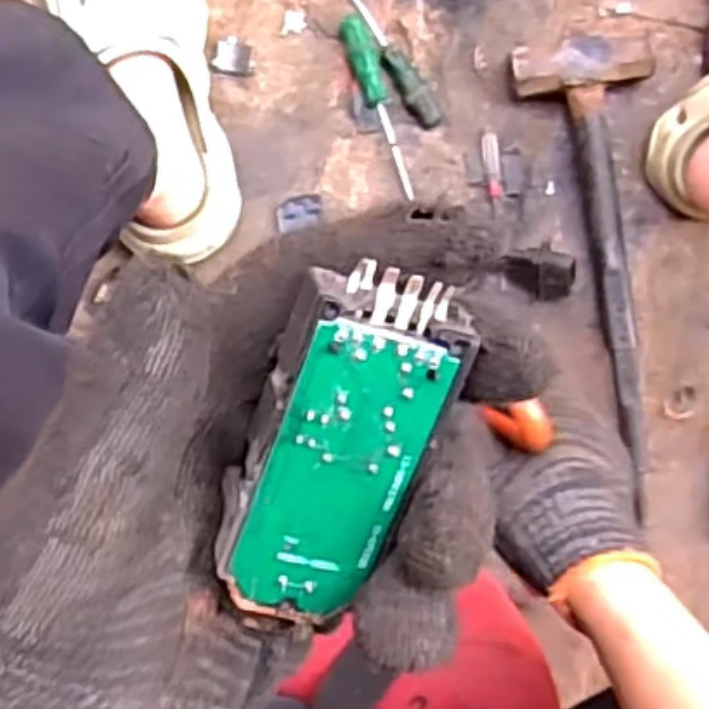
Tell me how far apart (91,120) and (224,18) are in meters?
0.247

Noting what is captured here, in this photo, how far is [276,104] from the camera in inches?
29.30

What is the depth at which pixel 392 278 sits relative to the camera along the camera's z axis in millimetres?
200

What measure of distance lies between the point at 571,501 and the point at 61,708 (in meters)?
0.279

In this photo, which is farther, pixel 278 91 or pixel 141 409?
pixel 278 91

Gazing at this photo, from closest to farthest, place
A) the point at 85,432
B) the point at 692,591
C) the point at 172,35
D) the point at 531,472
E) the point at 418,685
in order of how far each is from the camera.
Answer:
the point at 85,432 → the point at 531,472 → the point at 418,685 → the point at 172,35 → the point at 692,591

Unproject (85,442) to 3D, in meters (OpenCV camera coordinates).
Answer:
(-0.049, 0.016, 0.182)

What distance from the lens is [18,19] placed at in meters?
0.521

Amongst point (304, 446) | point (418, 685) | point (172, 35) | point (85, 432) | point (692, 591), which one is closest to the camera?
point (85, 432)

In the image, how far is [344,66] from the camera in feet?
2.437

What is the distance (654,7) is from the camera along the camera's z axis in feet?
2.409

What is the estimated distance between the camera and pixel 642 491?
749mm

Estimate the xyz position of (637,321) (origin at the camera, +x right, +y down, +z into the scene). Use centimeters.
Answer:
(21.2, -2.5, 75.3)

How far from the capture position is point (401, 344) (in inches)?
7.80

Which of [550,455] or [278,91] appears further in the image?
[278,91]

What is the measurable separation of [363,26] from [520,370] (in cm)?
58.0

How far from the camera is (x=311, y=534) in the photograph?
0.212 metres

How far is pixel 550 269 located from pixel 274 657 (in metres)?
0.516

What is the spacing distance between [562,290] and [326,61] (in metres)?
0.244

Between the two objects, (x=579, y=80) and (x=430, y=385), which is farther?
(x=579, y=80)

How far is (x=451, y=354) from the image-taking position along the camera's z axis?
0.201 m

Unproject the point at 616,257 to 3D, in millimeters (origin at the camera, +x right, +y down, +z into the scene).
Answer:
(189, -71, 725)

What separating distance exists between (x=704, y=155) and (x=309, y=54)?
0.292 meters
